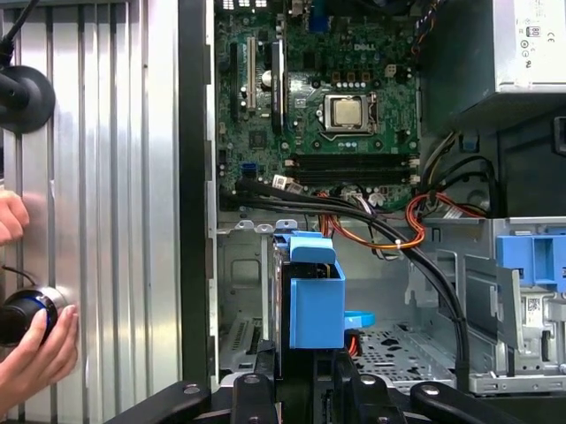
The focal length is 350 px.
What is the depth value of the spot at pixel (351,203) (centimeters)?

37.0 cm

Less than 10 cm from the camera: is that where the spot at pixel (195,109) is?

No

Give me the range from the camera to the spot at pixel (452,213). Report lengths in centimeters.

38.8 cm

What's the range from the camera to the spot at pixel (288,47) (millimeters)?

426 mm

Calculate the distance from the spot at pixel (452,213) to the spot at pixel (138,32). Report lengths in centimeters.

44.1 cm

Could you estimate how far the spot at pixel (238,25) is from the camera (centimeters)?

42.4 cm

